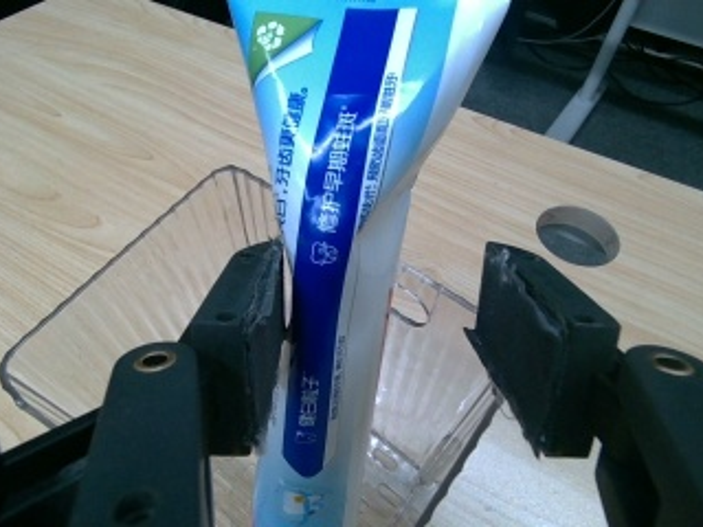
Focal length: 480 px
Query: What's the z-distance of the surface at (477, 88) from the camera? Round it. Use a full sentence.
Result: From the lens, the surface at (477, 88) is about 1.53 m away.
Query: Could you check which is nearer to the camera, the surface at (244, 319) or the surface at (91, 262)? Use a full sentence.
Result: Out of the surface at (244, 319) and the surface at (91, 262), closest to the camera is the surface at (244, 319).
Query: Tell me how far into the scene the surface at (693, 146) sits, measured from the camera. Round it. Use a full sentence.
Result: The estimated depth of the surface at (693, 146) from the camera is 1.37 m.
Query: Estimate the camera's range to the surface at (9, 275). Round it. Use a full sentence.
Result: The camera sees the surface at (9, 275) at a depth of 0.27 m.
Query: does the camera sit more than 0.2 m from the surface at (684, 236)
Reply YES or NO.
Result: YES.
